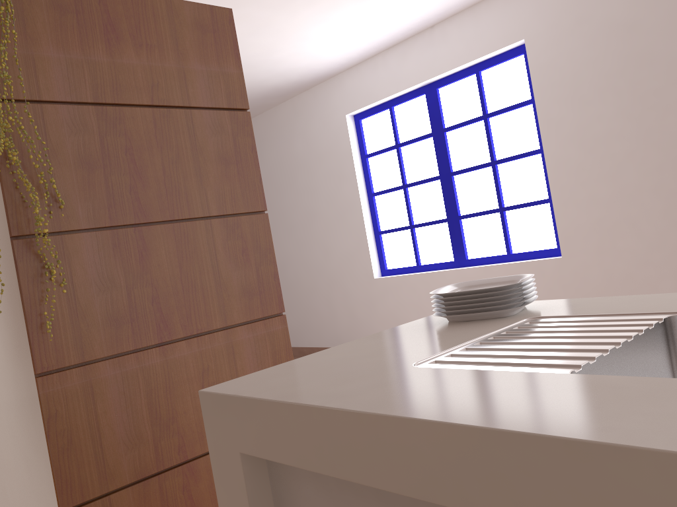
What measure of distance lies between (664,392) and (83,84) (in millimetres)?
1821

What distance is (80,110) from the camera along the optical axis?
72.4 inches

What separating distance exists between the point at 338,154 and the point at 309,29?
55.7 inches

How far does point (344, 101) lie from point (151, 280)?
11.4 feet

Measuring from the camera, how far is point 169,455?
1.90 metres

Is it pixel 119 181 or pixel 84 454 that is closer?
pixel 84 454

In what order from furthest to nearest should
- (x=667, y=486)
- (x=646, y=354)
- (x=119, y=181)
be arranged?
(x=119, y=181)
(x=646, y=354)
(x=667, y=486)

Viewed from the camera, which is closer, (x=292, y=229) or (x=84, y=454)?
(x=84, y=454)

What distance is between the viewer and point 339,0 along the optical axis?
356cm

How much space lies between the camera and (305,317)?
5.84 metres

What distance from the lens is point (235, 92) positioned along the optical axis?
223 centimetres

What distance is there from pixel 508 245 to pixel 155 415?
2962 mm

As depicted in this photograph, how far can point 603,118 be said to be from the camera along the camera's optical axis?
3.48 metres

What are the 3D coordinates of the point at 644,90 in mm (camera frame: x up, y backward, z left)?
(920, -3297, -1723)

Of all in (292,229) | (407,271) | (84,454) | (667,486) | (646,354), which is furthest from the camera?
(292,229)

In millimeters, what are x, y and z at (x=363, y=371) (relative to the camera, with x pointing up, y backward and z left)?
(-198, -981, -43)

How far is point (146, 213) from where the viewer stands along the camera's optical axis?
76.6 inches

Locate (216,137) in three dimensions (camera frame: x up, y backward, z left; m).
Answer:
(0.43, -2.16, 0.45)

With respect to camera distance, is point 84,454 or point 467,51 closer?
point 84,454

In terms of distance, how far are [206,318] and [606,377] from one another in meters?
1.55

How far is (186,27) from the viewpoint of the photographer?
6.97 feet

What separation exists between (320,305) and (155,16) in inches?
152

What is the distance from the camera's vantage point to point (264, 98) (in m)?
5.40
